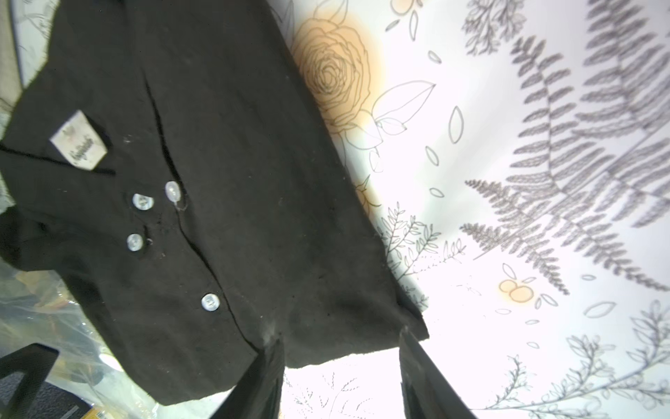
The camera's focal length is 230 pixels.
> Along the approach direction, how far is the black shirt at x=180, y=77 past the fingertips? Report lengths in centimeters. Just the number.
5.1
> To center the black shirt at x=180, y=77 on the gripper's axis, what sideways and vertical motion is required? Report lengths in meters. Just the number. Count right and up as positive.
(-0.069, 0.091)
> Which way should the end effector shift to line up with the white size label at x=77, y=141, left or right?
left
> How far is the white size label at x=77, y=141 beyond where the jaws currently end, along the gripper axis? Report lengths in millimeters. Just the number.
79
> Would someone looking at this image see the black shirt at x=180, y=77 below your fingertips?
no
